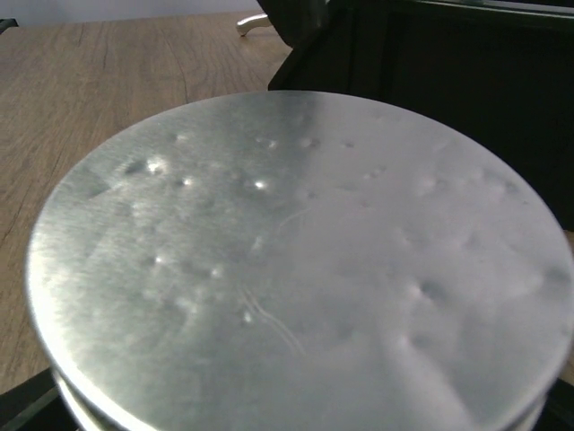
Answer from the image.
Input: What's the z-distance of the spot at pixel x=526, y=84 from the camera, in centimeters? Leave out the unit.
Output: 12.3
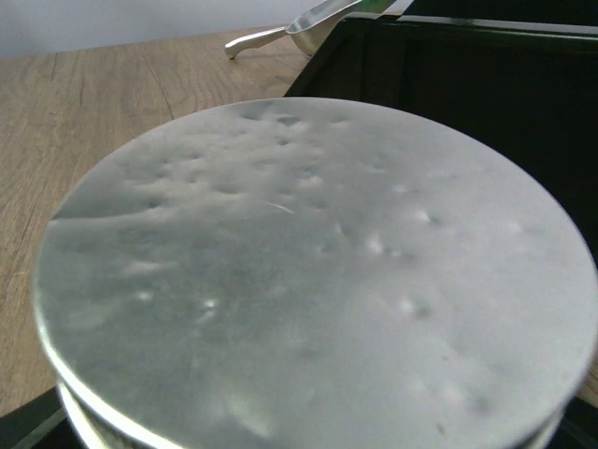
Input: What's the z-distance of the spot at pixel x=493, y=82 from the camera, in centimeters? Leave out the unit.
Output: 11.7
